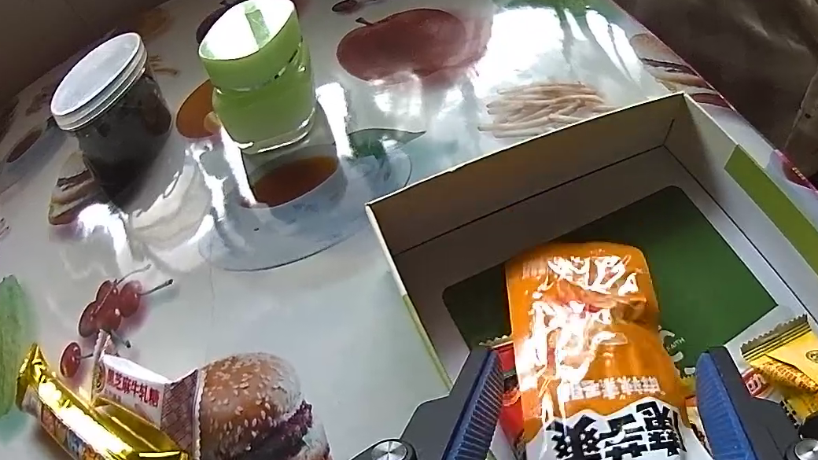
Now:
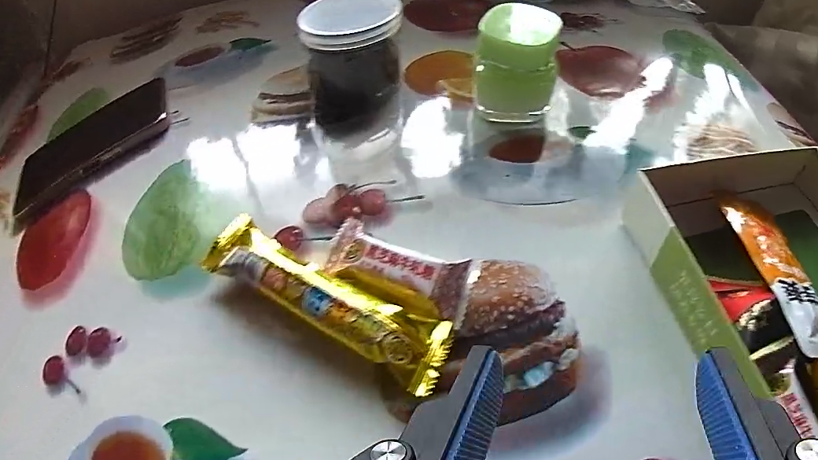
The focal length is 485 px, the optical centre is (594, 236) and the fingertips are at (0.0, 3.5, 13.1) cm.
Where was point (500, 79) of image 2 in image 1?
[237, 104]
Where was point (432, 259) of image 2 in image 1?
[157, 378]
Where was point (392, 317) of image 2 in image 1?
out of view
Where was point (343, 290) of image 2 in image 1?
[96, 427]
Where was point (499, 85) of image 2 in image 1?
[240, 112]
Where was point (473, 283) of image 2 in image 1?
[203, 399]
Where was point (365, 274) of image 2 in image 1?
[113, 403]
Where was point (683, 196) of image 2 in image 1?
[461, 215]
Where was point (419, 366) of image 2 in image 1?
out of view
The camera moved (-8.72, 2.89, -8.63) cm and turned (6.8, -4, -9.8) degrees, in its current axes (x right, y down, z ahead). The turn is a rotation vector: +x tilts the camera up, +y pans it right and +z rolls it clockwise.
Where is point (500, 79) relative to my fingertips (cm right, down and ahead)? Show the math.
Match in image 1: (237, 104)
Lens distortion: too large to triangulate
Estimated depth ≈ 27.8 cm
Right of the camera ≈ -5.7 cm
Down from the camera ≈ -9.5 cm
From the fingertips = (right, down, depth) - fingertips = (-5.7, -9.5, 27.8) - (0.0, 3.5, 13.1) = (-5.7, -13.0, 14.7) cm
If I closed now, would that point be between the fingertips? no
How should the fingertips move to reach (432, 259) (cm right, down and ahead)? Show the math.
Match in image 1: (157, 378)
Lens distortion: too large to triangulate
Estimated depth ≈ 20.9 cm
Right of the camera ≈ -7.3 cm
Down from the camera ≈ 1.0 cm
From the fingertips = (right, down, depth) - fingertips = (-7.3, 1.0, 20.9) - (0.0, 3.5, 13.1) = (-7.3, -2.5, 7.8) cm
If I closed now, would that point be between the fingertips? no
